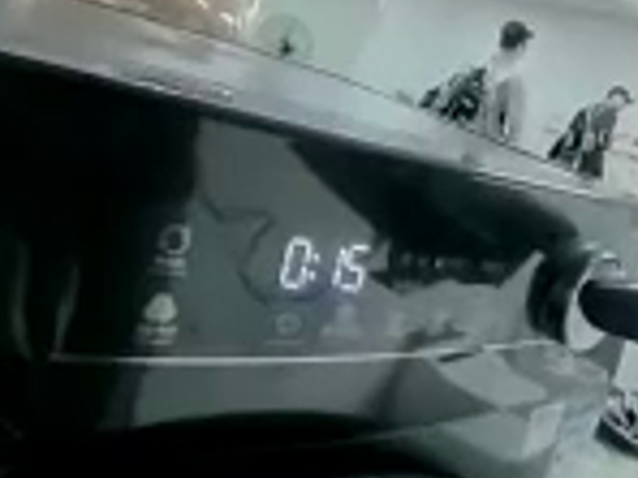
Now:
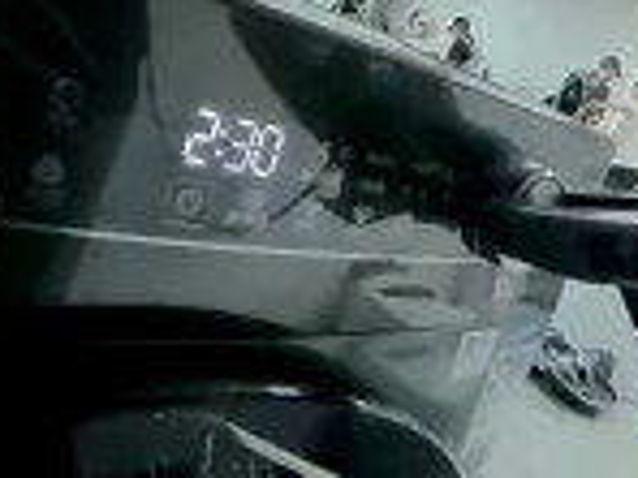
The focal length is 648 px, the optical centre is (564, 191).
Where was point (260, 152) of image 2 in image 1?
[348, 270]
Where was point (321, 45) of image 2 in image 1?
[397, 166]
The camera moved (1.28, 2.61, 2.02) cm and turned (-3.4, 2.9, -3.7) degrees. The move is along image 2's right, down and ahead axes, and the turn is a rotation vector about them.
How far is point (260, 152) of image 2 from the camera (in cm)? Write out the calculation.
In image 1: (348, 270)
Lens distortion: too large to triangulate
Estimated depth ≈ 23.8 cm
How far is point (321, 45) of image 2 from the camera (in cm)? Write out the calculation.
In image 1: (397, 166)
Lens distortion: too large to triangulate
Estimated depth ≈ 24.4 cm
